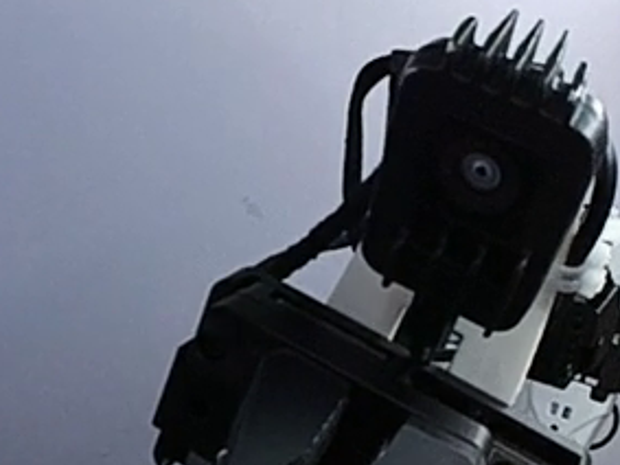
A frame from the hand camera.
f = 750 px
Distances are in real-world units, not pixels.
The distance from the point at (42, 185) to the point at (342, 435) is 645mm.
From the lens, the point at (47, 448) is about 768mm away.
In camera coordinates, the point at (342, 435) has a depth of 160mm.
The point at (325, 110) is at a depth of 709mm.
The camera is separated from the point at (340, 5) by 695mm.
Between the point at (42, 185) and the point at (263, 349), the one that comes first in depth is the point at (263, 349).
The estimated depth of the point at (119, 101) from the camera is 718mm.
